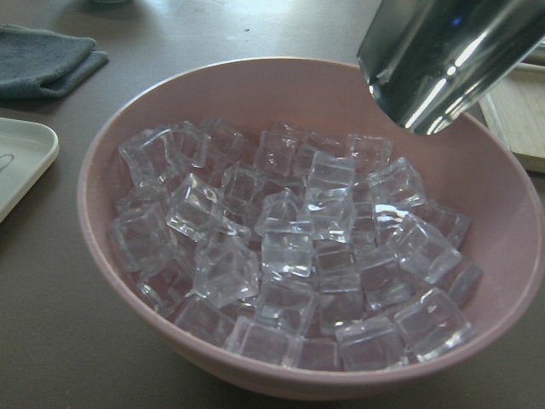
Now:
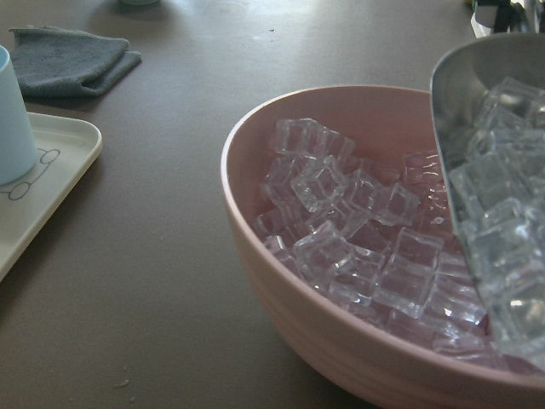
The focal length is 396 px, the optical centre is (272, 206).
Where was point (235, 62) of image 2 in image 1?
[207, 62]
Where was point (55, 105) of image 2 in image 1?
[13, 107]
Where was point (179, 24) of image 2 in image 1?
[151, 23]
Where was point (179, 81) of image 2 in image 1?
[147, 82]
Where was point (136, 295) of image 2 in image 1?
[85, 311]
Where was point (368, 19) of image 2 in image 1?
[346, 19]
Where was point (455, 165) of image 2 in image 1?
moved
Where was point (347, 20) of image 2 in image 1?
[325, 20]
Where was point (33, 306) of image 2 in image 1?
out of view
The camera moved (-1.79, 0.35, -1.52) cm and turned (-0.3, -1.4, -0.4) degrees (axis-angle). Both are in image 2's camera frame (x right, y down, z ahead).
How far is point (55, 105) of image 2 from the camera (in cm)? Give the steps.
In image 1: (13, 107)
Lens distortion: small
Without the rotation = (13, 107) rotated by (0.3, 1.4, 0.4) degrees = (27, 105)
Disparity in x = 27 - 55 = -28 px
Pixels from centre = 27 - 272 = -245 px
Depth = (focal length * move right - pixels from centre * move ahead) / disparity = (396 * (-1.79) - (-245) * (-1.52)) / (-28) = (-708.84 - 372.4) / (-28) = -1081.24 / (-28) = 38.6 cm
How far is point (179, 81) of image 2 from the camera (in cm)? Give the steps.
In image 1: (147, 82)
Lens distortion: small
Without the rotation = (147, 82) rotated by (0.3, 1.4, 0.4) degrees = (158, 80)
Disparity in x = 158 - 179 = -21 px
Pixels from centre = 158 - 272 = -114 px
Depth = (focal length * move right - pixels from centre * move ahead) / disparity = (396 * (-1.79) - (-114) * (-1.52)) / (-21) = (-708.84 - 173.28) / (-21) = -882.12 / (-21) = 42.0 cm
